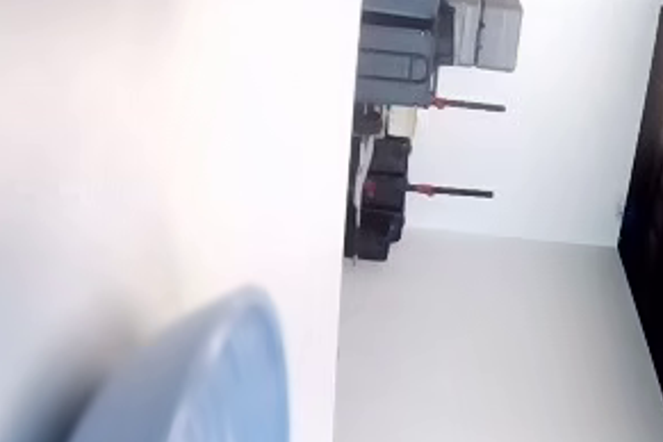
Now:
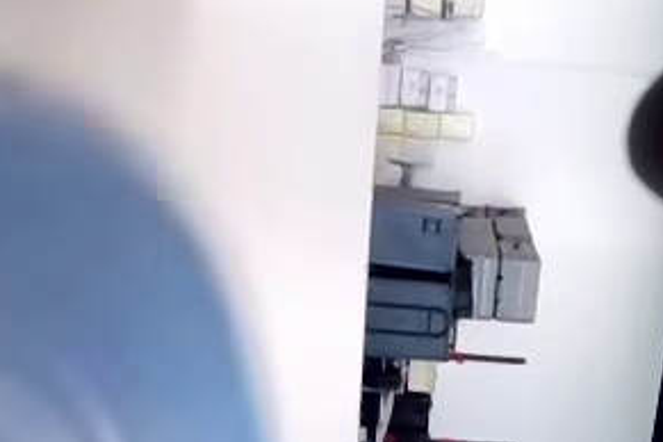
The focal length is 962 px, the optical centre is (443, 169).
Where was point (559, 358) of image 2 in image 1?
[538, 107]
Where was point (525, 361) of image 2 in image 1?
[504, 108]
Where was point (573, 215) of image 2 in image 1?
out of view
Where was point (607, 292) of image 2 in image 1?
[587, 45]
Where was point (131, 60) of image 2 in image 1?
[211, 7]
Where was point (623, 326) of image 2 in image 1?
[602, 80]
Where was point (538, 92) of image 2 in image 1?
out of view
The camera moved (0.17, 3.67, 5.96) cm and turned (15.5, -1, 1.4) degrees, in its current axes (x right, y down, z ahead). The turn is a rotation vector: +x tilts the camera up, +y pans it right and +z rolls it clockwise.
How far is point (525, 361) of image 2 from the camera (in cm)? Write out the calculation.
Match in image 1: (504, 108)
Lens distortion: small
Corrected for the turn = (504, 108) rotated by (-15.5, 1, -1.4) degrees = (524, 370)
Parallax in y = 370 - 361 = 9 px, too small to triangulate
Depth ~ 460.4 cm
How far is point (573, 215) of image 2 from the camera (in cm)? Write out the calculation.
Match in image 1: out of view, so can't triangulate
Depth ~ 446.8 cm
